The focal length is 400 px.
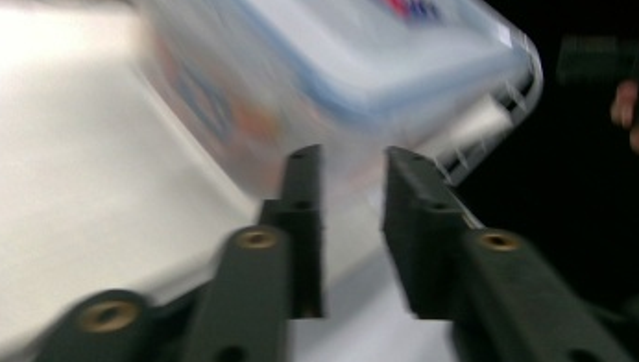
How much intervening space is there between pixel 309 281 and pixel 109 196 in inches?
12.52

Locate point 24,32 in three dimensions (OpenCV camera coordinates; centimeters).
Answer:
(-31.3, -15.8, 43.3)

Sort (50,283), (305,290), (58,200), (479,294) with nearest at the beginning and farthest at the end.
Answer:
(479,294) → (305,290) → (50,283) → (58,200)

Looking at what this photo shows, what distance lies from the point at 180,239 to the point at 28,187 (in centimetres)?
12.4

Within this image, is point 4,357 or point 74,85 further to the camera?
point 74,85

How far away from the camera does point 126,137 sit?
0.396m

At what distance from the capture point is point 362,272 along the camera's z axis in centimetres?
42.9

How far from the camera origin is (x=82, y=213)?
32.7 centimetres

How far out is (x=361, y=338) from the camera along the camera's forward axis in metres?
0.376

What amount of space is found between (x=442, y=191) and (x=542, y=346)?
0.041 meters

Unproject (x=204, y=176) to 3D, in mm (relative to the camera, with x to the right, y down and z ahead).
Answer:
(-115, -4, 405)

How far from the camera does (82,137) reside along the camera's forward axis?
1.231ft

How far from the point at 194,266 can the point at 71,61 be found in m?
0.272

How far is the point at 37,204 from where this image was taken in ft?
1.044

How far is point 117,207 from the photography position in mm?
343

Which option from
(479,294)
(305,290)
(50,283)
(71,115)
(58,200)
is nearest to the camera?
(479,294)

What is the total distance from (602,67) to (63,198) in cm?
41.2

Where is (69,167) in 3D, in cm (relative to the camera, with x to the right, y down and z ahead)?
(-21.7, -1.2, 35.0)

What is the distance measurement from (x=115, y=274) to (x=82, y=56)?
269 mm

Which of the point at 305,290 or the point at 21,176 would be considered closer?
the point at 305,290

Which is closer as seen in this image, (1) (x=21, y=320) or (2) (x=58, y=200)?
(1) (x=21, y=320)

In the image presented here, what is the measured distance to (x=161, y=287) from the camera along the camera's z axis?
315 mm

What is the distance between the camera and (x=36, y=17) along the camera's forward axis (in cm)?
45.3
